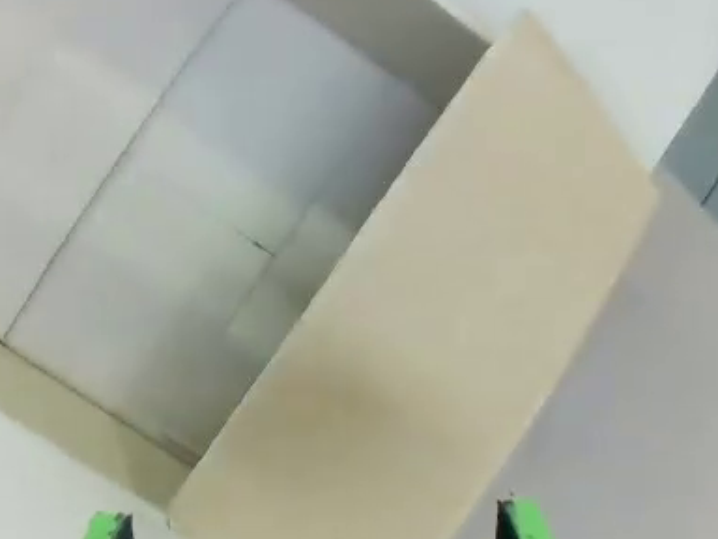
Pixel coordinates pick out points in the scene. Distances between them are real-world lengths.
Q: If I drew a straight line from point (414, 143) to point (330, 412), how long would it be? Reply in plain English.
A: Around 7.5 inches.
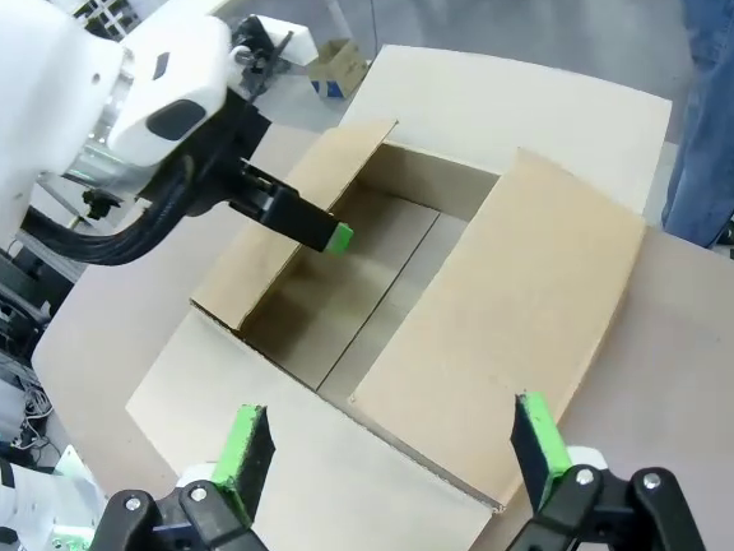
Q: If I drew a straight line from point (66, 461) to point (642, 41), how long would it be? Reply in plain English.
A: Around 100.2 inches.
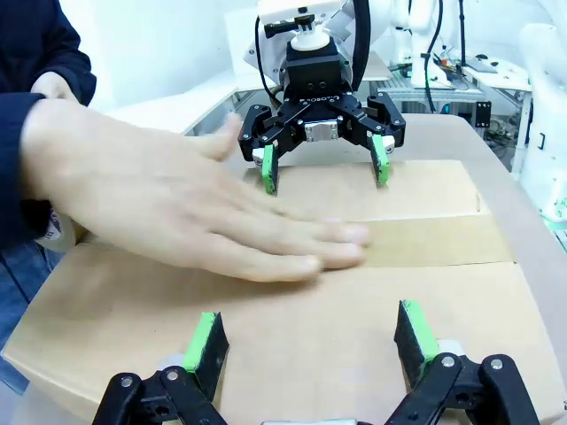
Q: If I drew a straight line from point (488, 166) to point (475, 52), how long would it be? Reply in plain English.
A: Around 111.9 inches.
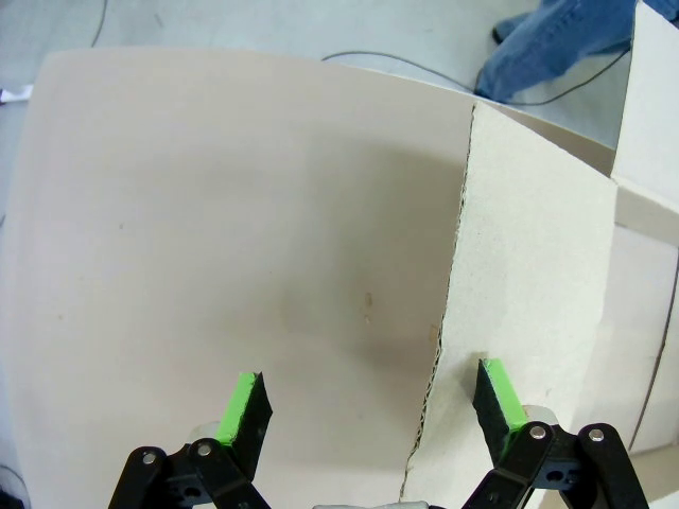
Q: If I drew a straight line from point (272, 485) to point (488, 247), how long would it be? Reply in plain English.
A: Around 10.2 inches.
